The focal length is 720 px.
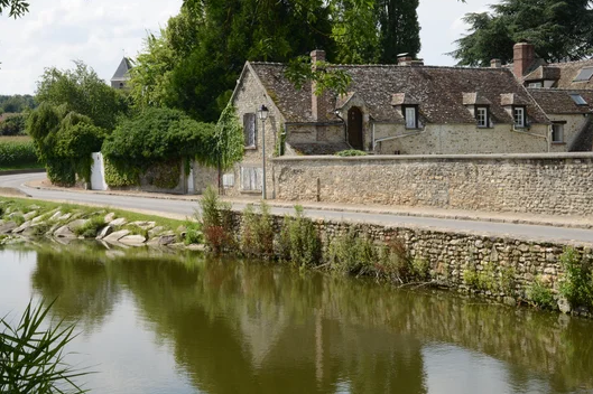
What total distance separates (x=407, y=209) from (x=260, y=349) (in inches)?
486

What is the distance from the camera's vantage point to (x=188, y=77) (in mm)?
42513

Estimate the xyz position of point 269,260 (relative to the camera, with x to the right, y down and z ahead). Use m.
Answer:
(-0.79, 1.86, 21.05)

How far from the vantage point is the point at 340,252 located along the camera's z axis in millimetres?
18183

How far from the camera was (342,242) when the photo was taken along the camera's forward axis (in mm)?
18212

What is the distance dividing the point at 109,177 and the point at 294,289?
27821 mm

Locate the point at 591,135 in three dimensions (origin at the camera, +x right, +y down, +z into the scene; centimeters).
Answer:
(1548, -321, 3759)

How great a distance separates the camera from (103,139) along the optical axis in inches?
1831

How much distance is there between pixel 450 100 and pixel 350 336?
24.9m

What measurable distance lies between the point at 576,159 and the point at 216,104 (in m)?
26.0

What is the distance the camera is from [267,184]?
3225cm

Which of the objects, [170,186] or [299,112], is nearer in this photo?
[299,112]

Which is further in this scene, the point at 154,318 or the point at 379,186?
the point at 379,186

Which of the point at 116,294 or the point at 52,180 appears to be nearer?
the point at 116,294

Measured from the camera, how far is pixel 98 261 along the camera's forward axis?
75.7 ft

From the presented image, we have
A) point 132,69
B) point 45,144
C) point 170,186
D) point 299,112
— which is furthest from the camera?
point 132,69

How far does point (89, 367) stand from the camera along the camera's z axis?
11134mm

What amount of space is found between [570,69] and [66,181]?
32.8 metres

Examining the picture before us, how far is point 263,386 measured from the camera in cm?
1054

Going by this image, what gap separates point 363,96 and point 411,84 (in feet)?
11.5

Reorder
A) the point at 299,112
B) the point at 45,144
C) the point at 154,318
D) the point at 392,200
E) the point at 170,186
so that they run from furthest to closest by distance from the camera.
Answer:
the point at 45,144
the point at 170,186
the point at 299,112
the point at 392,200
the point at 154,318

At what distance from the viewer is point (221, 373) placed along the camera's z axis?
1126 centimetres

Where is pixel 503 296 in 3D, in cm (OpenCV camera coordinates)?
(422, 202, 1461)
